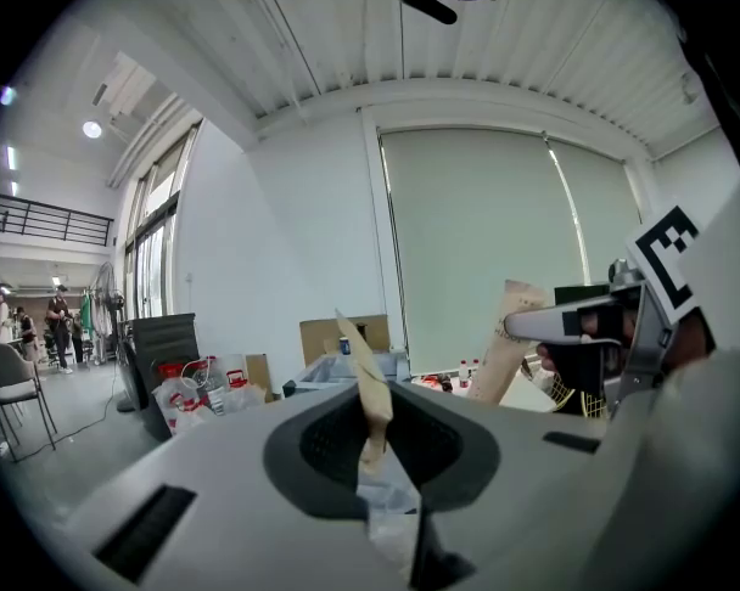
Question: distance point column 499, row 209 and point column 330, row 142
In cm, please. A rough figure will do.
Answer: approx. 149 centimetres

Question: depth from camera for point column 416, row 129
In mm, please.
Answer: approx. 1295 millimetres

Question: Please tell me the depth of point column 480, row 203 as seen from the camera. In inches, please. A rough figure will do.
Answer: approx. 49 inches

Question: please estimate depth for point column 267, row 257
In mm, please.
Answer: approx. 1317 millimetres

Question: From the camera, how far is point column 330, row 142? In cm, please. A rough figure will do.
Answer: approx. 125 centimetres

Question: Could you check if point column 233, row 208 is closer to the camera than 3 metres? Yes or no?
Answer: yes

